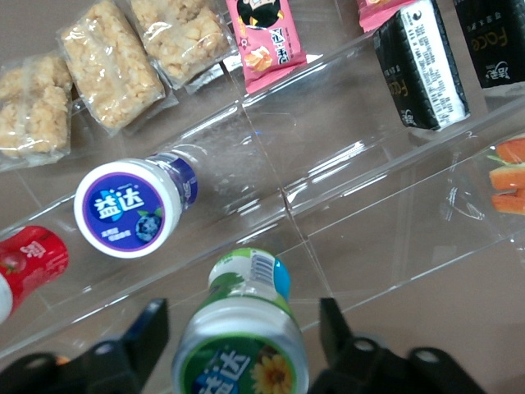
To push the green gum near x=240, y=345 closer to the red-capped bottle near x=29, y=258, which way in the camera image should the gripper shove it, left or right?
Left.
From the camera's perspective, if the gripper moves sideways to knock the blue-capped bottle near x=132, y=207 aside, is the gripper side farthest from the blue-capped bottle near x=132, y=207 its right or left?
Right.
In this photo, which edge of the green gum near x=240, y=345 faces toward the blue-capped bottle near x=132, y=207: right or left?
Left.
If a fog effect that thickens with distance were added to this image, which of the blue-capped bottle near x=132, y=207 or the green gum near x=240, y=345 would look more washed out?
The blue-capped bottle.
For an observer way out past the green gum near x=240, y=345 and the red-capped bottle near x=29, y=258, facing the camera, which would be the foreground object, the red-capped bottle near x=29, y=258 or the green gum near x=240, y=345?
The red-capped bottle.
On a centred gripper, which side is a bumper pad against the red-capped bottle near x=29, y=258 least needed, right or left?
Right.
